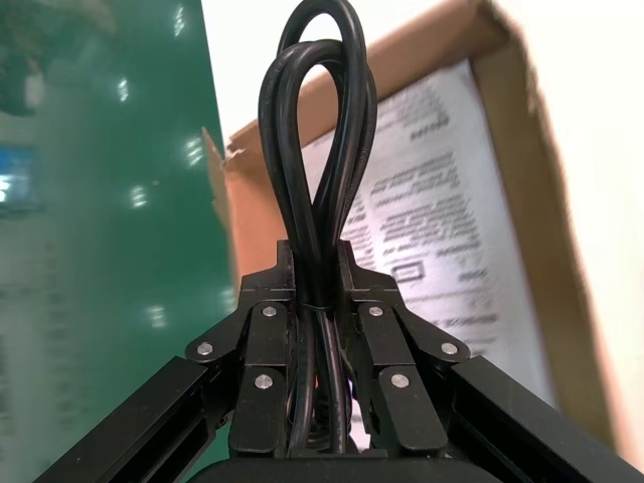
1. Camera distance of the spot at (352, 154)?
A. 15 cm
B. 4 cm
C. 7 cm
A. 15 cm
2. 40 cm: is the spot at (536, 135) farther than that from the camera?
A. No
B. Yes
A. No
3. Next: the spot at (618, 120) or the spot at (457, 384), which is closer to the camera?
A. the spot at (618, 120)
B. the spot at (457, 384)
B. the spot at (457, 384)
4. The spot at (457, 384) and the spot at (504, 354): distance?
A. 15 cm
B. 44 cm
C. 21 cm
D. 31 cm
A. 15 cm
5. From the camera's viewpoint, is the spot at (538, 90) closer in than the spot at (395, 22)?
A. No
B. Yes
B. Yes
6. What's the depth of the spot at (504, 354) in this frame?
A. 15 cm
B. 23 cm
B. 23 cm
